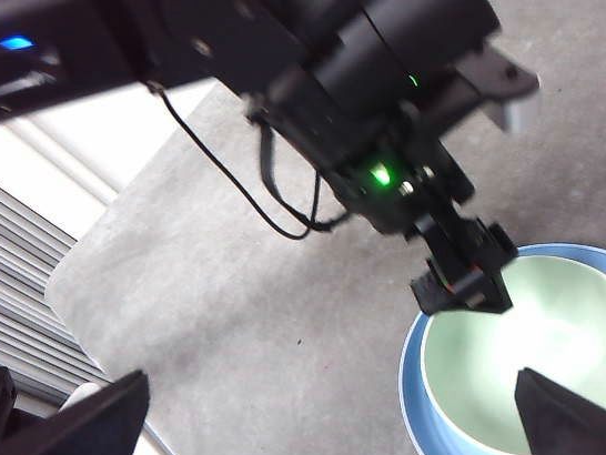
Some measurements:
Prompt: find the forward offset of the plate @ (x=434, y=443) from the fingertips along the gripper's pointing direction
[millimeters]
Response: Approximately 180 millimeters.

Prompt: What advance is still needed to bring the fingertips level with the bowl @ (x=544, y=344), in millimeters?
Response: Approximately 218 millimeters.

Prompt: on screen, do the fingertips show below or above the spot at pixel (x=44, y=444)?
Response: Above.

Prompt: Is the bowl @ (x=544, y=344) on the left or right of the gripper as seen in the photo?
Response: Right.

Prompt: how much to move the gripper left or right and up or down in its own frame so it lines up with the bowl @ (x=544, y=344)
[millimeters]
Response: 155 millimeters to the right; 116 millimeters down.

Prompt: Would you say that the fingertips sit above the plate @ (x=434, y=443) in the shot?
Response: Yes.

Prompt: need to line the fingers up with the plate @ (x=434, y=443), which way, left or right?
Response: Right.

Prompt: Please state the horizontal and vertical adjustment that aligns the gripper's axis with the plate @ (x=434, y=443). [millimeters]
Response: 72 millimeters to the right; 173 millimeters down.

